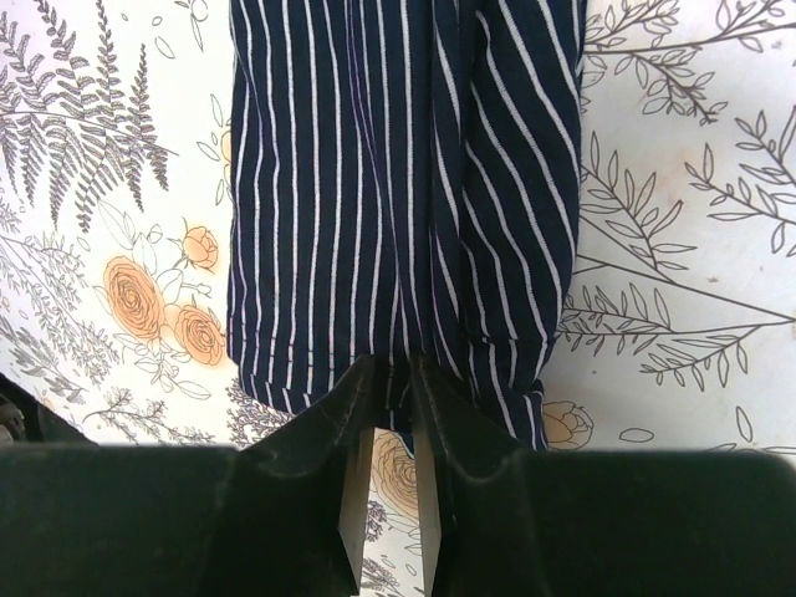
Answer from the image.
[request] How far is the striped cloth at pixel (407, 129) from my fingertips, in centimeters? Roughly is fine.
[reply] About 7 cm straight-line.
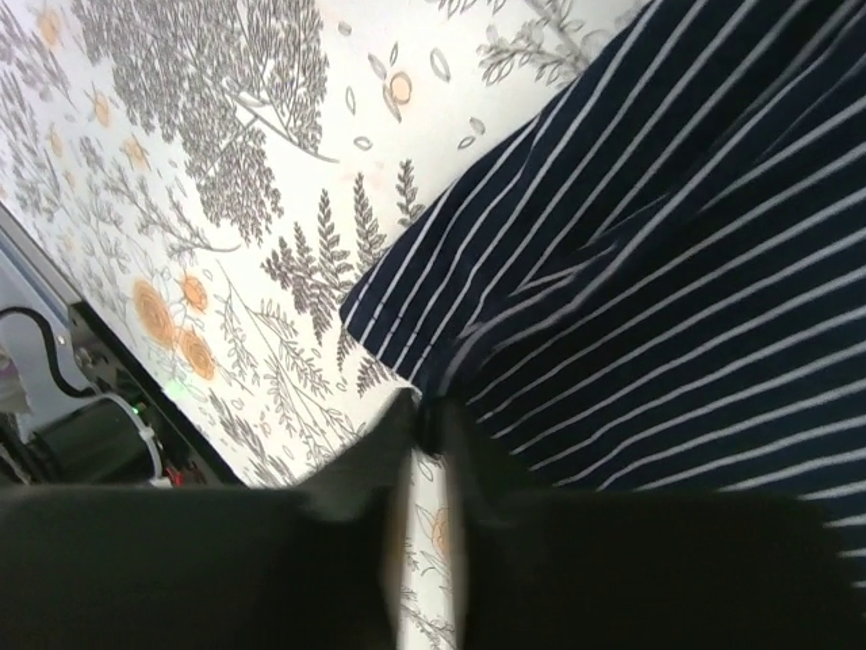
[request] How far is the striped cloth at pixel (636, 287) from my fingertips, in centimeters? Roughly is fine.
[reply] About 6 cm straight-line.
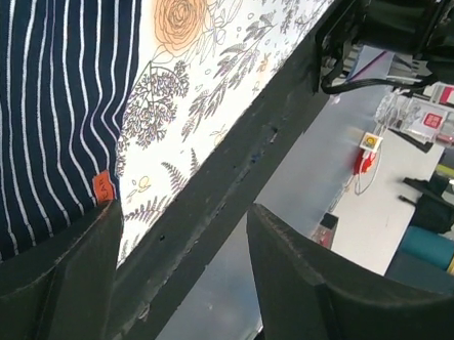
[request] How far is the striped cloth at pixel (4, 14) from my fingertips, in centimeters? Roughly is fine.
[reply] About 9 cm straight-line.
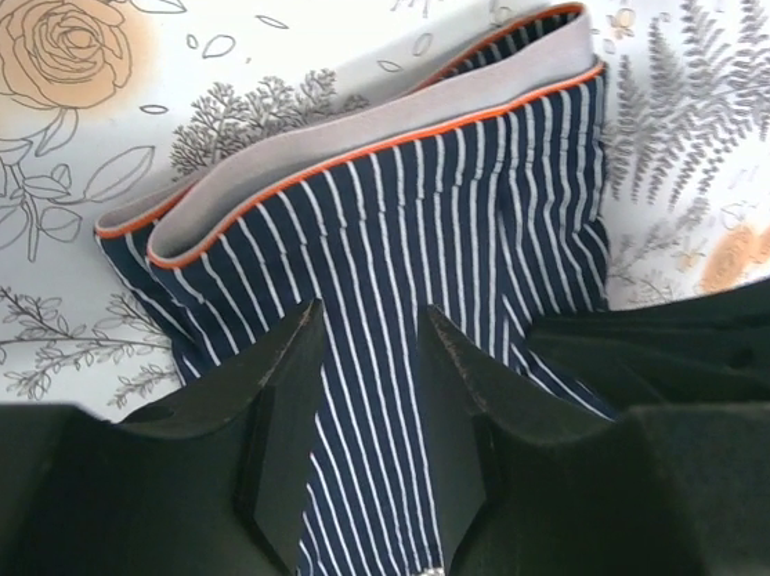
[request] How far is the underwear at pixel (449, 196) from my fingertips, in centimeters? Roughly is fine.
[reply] About 6 cm straight-line.
